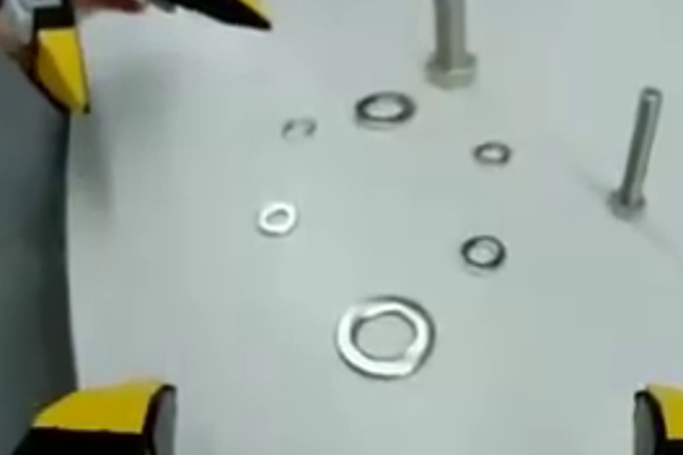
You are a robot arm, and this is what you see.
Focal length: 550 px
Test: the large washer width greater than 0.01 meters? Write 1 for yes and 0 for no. 1
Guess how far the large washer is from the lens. About 0.192 meters.
